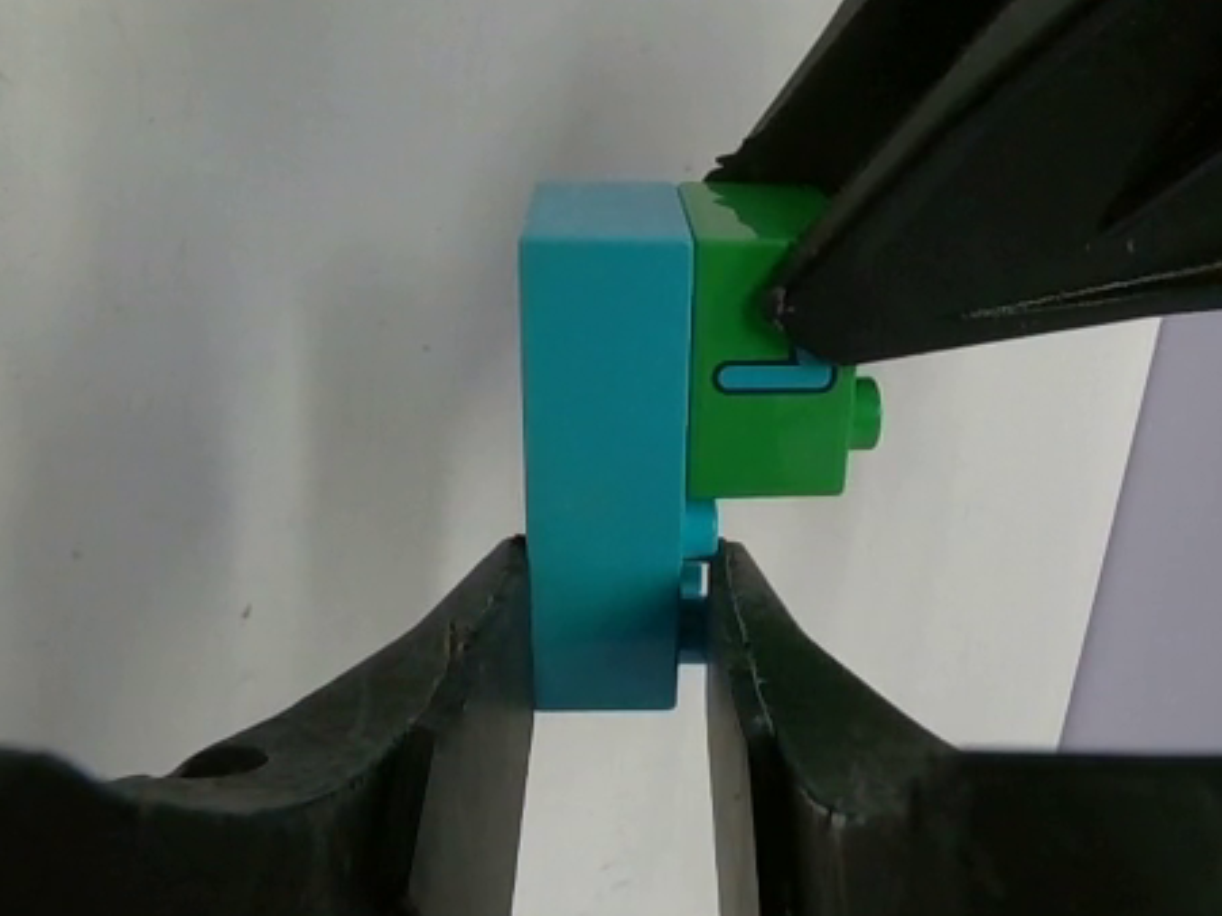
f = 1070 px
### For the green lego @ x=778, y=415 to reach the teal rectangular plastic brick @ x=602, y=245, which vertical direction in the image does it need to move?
Up

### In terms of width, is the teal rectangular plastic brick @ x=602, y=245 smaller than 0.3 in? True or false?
False

